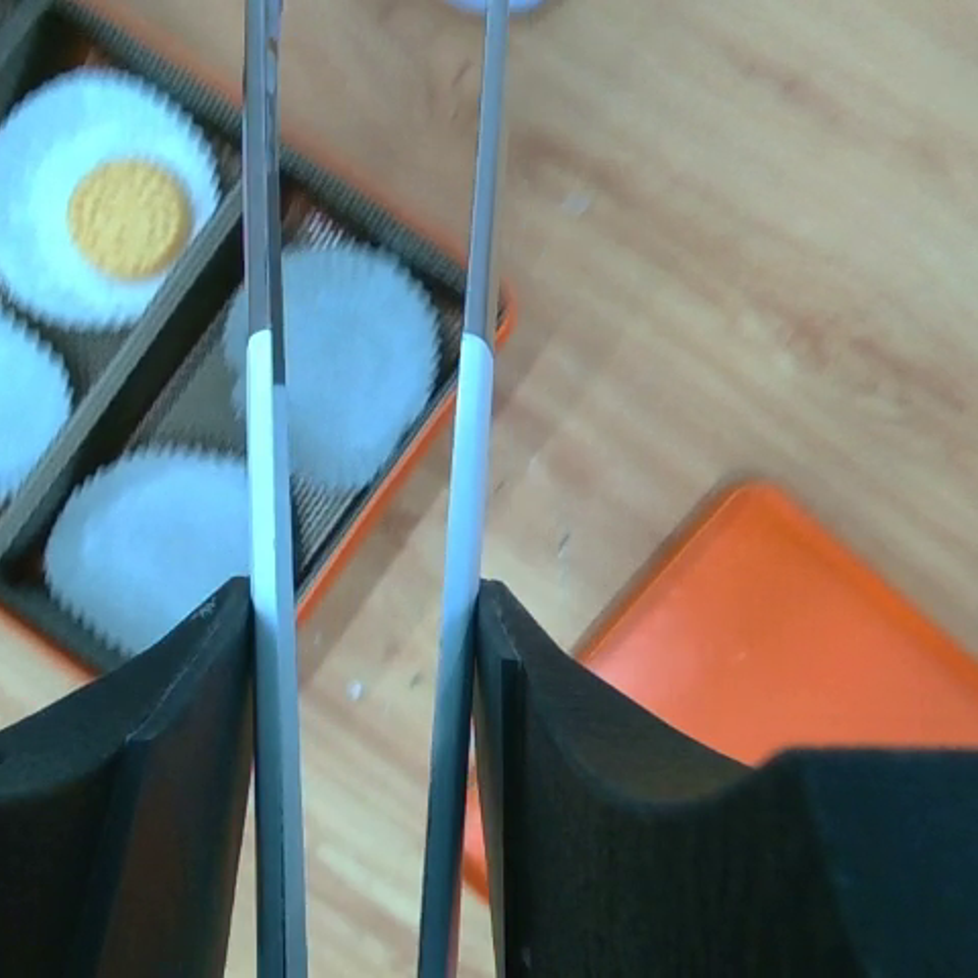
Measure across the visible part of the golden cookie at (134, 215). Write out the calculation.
Real size ~ 4.8 cm
Opposite edges: (77, 245), (184, 191)
Apparent size = sqrt((184 - 77)**2 + (245 - 191)**2) = 120 px
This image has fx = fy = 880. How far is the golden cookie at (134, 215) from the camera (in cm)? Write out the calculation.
Depth = focal length * real size / apparent size = 880 * 4.8 / 120 = 35.2 cm
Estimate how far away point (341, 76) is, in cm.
35.9
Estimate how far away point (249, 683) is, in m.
0.120
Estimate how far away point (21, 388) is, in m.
0.345
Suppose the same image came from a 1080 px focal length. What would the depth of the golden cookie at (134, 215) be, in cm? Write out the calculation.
Depth = focal length * real size / apparent size = 1080 * 4.8 / 120 = 43.2 cm
